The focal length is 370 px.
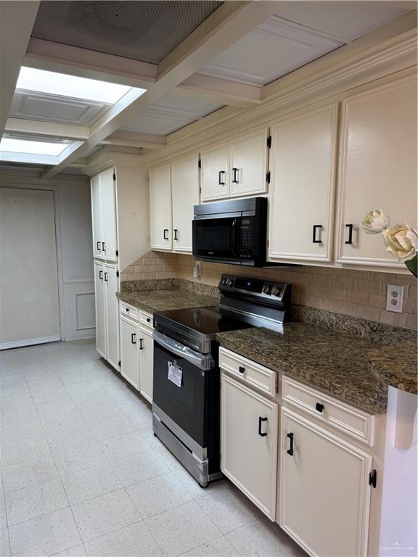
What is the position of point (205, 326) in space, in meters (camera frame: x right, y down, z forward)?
(-0.02, 0.30, 2.28)

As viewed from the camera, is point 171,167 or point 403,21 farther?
point 171,167

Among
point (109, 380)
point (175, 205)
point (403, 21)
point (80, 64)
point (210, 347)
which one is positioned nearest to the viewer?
point (403, 21)

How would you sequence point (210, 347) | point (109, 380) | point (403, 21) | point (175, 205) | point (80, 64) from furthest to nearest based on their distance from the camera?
point (109, 380) > point (175, 205) > point (210, 347) > point (80, 64) > point (403, 21)

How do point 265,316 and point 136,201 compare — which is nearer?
point 265,316

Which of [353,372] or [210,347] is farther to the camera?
[210,347]

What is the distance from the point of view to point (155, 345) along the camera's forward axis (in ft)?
8.76

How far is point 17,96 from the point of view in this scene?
84.7 inches

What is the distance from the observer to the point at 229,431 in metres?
2.08

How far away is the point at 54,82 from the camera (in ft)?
6.60

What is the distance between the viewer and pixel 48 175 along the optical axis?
447 centimetres

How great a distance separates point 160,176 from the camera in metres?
3.39

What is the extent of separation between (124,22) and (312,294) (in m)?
1.68

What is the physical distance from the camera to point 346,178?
66.0 inches

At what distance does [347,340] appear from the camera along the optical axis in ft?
6.24

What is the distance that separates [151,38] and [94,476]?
2.43 metres

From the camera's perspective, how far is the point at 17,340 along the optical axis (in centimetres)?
484

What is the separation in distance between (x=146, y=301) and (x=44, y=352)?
7.58 feet

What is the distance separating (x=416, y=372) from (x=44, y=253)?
4788 millimetres

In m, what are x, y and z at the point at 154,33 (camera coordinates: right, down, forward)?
(-0.22, -0.98, 1.47)

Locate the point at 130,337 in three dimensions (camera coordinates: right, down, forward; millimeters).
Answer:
(-712, 540, 3365)

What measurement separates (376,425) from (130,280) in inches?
109

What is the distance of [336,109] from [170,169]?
1763 mm
